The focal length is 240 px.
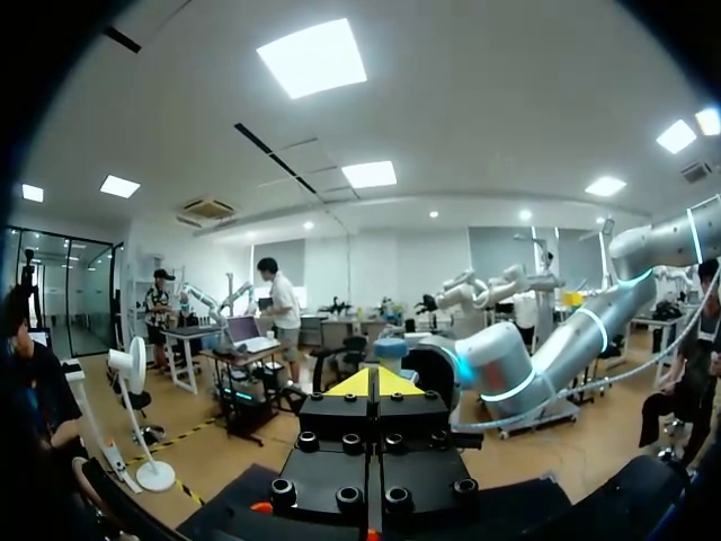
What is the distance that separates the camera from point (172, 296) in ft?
10.82

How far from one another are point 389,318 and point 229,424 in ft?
9.17

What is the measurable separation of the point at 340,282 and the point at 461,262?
2561 mm

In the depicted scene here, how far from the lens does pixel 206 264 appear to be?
444.2 cm

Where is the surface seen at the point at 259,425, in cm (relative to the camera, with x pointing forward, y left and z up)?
(169.3, 100.2, -128.6)

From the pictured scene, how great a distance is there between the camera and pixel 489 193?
3.19m

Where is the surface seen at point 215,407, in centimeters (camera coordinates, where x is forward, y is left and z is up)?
(185.7, 163.0, -131.3)

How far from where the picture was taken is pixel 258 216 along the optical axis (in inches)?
150.14

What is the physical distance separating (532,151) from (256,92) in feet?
8.95

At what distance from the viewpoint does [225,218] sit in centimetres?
364.7

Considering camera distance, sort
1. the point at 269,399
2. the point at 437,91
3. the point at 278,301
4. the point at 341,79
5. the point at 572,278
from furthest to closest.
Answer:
the point at 572,278 > the point at 278,301 > the point at 269,399 > the point at 437,91 > the point at 341,79

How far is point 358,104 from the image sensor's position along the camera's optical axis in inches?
59.57

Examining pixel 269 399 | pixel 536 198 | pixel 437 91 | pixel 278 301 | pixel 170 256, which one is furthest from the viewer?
pixel 170 256

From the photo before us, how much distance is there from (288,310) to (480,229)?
417.6 cm

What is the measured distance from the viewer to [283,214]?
3.75 m

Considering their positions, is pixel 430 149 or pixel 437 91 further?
pixel 430 149

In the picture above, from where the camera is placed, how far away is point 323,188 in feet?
10.29

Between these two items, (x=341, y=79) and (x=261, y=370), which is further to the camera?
(x=261, y=370)

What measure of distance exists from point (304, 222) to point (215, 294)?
2738mm

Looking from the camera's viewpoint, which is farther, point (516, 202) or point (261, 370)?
point (516, 202)

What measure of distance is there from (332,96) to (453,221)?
3576mm

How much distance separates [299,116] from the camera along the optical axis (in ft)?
5.19

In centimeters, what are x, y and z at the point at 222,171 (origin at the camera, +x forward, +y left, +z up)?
(219.2, 174.8, 129.2)
